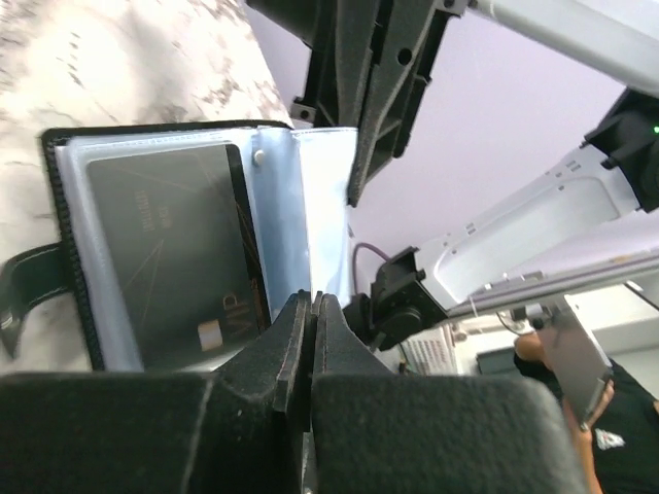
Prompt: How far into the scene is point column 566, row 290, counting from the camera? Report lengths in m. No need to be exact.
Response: 0.73 meters.

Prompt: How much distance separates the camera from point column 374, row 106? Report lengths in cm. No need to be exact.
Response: 20 centimeters.

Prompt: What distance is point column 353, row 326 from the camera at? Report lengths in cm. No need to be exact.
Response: 45 centimeters.

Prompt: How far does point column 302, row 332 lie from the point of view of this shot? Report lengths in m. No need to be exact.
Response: 0.10 meters.

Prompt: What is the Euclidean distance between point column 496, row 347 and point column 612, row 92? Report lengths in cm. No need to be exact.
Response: 254 centimeters.

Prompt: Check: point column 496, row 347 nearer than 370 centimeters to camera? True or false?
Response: True.

